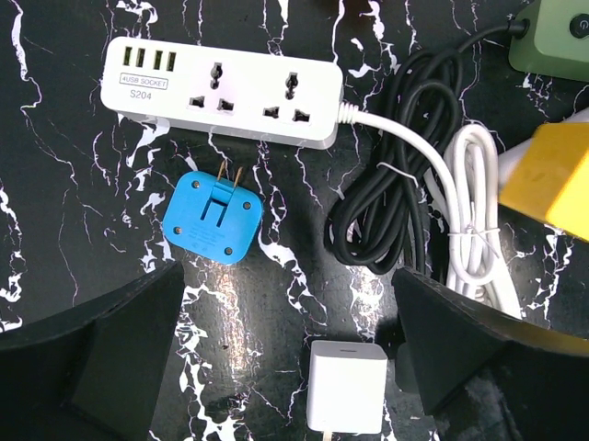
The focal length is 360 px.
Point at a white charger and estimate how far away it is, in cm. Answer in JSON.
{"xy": [348, 371], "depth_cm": 25.2}
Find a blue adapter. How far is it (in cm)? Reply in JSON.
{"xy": [213, 216], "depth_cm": 25.9}
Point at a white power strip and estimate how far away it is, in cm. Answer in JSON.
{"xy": [252, 96], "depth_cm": 22.5}
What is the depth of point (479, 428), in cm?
8.2
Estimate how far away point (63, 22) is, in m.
0.264
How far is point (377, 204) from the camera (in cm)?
25.6
